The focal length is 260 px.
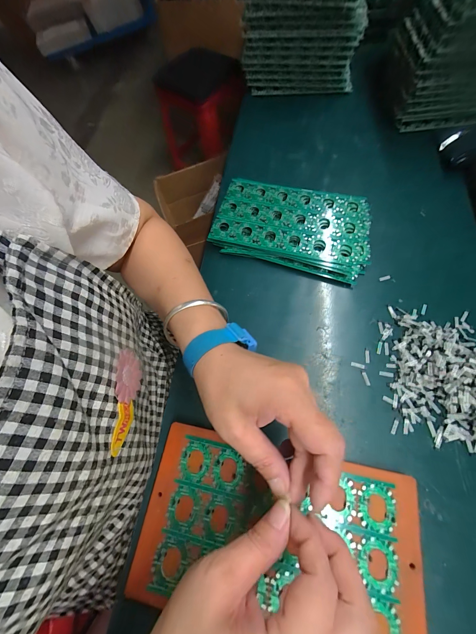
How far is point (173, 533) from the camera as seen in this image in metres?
0.24

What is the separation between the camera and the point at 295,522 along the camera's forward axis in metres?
0.17

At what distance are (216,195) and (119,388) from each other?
1098mm

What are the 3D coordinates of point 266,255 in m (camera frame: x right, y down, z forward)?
(0.040, -0.086, 0.360)

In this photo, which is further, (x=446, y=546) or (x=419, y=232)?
(x=419, y=232)

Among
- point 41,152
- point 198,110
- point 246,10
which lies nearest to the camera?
point 41,152

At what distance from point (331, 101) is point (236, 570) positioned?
736 millimetres

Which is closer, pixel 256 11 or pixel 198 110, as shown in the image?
pixel 256 11

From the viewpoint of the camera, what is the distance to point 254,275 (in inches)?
14.19

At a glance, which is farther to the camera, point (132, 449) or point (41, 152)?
point (132, 449)

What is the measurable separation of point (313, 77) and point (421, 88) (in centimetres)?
21.0

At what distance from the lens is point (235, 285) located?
1.169 ft

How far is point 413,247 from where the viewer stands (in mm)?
366

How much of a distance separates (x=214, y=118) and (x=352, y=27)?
0.90 meters

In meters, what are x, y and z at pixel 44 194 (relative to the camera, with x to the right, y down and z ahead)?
(-0.114, -0.072, 0.150)

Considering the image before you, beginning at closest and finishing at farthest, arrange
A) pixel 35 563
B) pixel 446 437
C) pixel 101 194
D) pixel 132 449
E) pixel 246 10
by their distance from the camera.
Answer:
pixel 35 563 < pixel 132 449 < pixel 101 194 < pixel 446 437 < pixel 246 10

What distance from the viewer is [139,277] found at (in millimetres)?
262

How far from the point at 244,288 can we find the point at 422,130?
46.6cm

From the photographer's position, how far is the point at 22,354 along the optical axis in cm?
12.3

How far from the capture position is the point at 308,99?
530 mm

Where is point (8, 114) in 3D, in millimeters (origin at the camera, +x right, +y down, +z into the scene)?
(-136, -120, 149)

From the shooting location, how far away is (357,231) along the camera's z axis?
35.6 centimetres

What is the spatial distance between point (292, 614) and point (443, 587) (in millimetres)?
192
